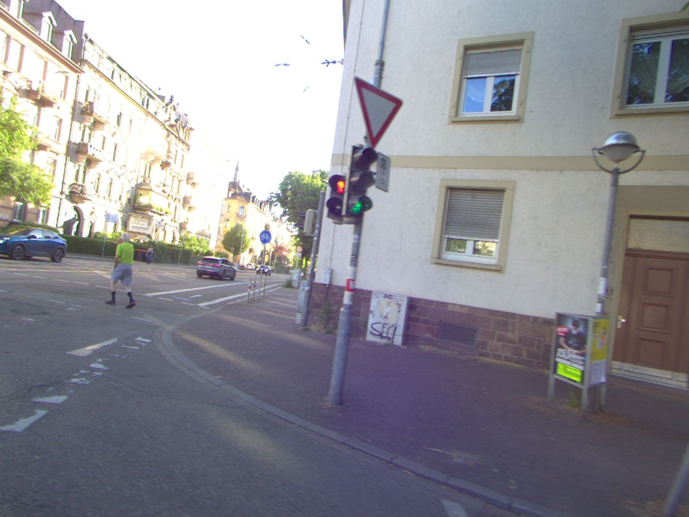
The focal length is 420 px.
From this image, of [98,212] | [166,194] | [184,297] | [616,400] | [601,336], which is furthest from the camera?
[166,194]

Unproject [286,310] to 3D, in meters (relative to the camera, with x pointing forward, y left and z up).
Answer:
(14.60, 2.03, -1.74)

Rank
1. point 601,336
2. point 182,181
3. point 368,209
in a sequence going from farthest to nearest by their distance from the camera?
point 182,181
point 601,336
point 368,209

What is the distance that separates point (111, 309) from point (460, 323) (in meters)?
8.07

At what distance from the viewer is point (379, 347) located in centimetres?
882

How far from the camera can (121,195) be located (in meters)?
47.7

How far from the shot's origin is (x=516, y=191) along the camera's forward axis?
877cm

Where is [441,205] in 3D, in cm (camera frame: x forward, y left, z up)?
(933, -210, 111)

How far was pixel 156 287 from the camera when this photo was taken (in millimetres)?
17671

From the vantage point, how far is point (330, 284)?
10.1m

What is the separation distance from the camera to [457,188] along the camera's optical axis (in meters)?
9.24

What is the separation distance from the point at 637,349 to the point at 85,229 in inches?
1813

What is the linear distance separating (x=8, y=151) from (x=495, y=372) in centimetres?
3015

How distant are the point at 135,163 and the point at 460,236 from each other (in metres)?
50.0

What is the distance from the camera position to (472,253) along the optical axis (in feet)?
30.2

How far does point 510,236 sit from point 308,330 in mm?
4815

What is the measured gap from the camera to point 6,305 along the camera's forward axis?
8.12 meters

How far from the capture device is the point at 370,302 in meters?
9.73

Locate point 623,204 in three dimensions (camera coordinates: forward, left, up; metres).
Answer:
(8.23, -5.27, 0.97)

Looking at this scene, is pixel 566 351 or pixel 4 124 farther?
pixel 4 124

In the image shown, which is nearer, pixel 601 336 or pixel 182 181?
pixel 601 336

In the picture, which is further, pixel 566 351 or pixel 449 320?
pixel 449 320

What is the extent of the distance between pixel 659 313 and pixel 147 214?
2034 inches
